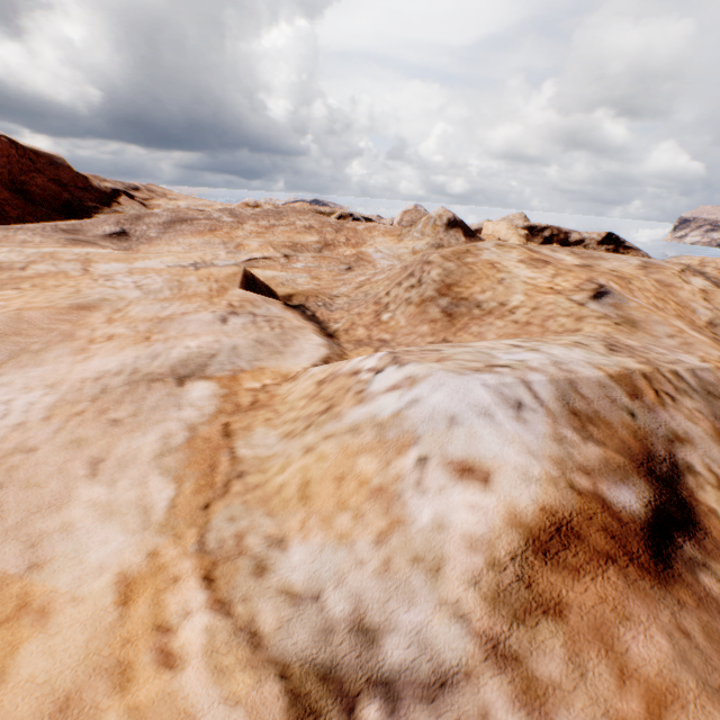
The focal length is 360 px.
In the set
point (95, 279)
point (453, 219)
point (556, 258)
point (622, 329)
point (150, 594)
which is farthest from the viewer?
point (453, 219)

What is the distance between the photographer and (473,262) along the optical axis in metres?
7.21

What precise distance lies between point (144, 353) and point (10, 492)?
2379 mm

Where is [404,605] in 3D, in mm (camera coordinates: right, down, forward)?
(265, 1466, 2146)

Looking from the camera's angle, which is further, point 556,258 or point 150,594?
point 556,258

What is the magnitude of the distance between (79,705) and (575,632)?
2665 millimetres

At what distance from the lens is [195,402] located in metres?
4.07

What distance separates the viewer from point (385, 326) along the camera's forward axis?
22.4 feet

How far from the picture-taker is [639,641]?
1.84 m

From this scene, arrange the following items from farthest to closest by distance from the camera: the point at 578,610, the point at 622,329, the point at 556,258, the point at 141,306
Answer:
the point at 556,258 → the point at 141,306 → the point at 622,329 → the point at 578,610

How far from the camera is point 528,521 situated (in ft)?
7.31

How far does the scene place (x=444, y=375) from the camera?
3.04 metres

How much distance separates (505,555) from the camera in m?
2.15

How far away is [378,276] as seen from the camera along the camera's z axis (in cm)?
1104

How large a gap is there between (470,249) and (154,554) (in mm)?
7445

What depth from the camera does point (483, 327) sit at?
19.1 feet

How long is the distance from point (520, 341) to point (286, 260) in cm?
1483

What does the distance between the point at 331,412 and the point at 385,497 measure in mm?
1022

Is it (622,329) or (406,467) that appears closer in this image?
(406,467)

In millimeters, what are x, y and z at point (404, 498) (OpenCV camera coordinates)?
(308, 963, 2494)

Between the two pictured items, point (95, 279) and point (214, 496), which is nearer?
point (214, 496)

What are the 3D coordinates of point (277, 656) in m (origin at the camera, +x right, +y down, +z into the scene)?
(-0.49, 1.75, 2.12)

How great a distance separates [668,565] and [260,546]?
8.69ft
